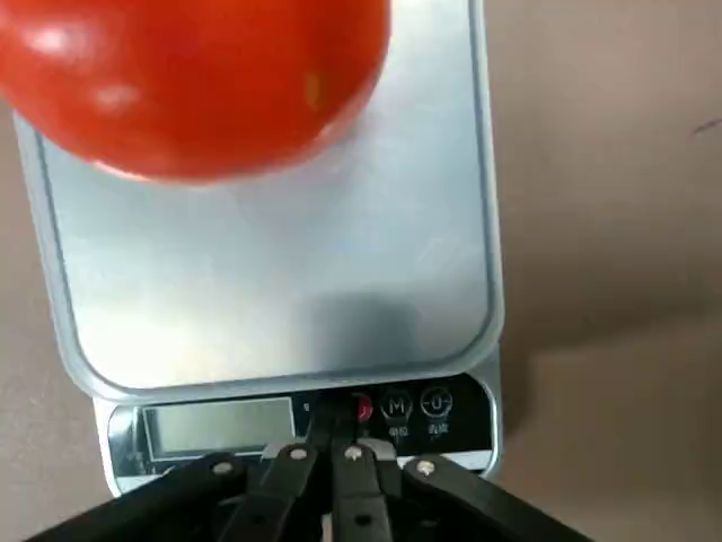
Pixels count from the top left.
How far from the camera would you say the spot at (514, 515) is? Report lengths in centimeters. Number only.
9

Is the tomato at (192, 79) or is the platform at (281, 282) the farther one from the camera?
platform

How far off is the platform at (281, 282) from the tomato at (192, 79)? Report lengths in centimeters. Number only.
7

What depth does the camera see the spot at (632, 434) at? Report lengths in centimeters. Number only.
18

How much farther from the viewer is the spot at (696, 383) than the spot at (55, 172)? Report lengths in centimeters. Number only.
5

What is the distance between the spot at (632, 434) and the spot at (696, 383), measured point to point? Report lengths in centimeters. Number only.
3

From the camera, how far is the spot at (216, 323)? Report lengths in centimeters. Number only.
14

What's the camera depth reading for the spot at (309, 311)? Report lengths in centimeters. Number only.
14

